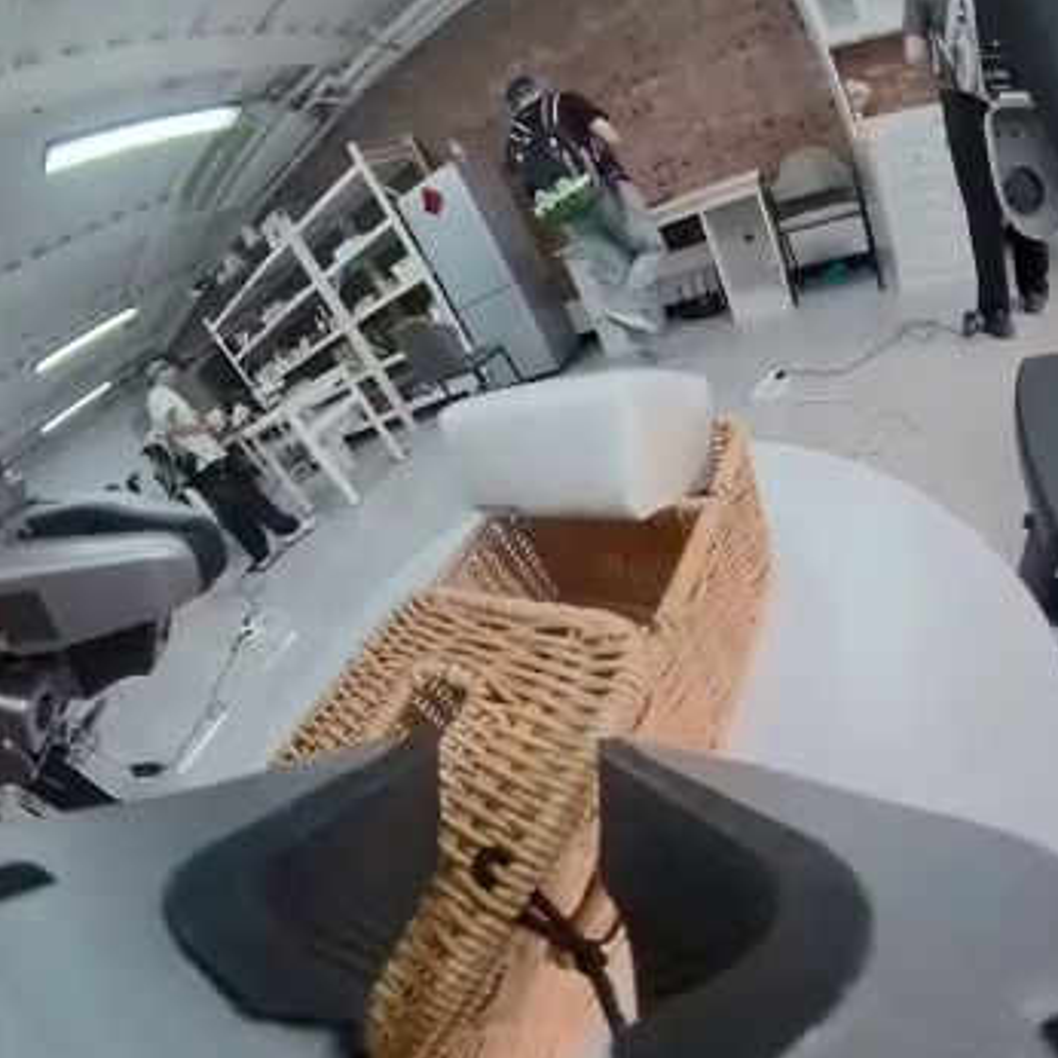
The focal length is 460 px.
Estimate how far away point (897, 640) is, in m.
0.17
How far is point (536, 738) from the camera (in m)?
0.12
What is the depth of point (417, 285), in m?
3.42
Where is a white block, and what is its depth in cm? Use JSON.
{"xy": [585, 441], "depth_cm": 16.6}
